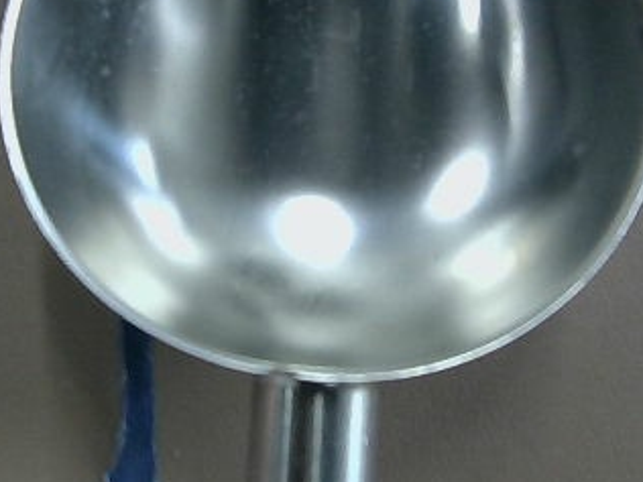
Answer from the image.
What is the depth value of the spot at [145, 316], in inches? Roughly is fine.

Maybe 6 in.

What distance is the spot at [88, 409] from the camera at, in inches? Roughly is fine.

About 7 in.

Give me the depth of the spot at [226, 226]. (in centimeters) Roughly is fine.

It's 16 cm away.

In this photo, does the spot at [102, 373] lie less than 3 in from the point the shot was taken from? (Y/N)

N

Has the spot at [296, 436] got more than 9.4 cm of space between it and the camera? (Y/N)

Y

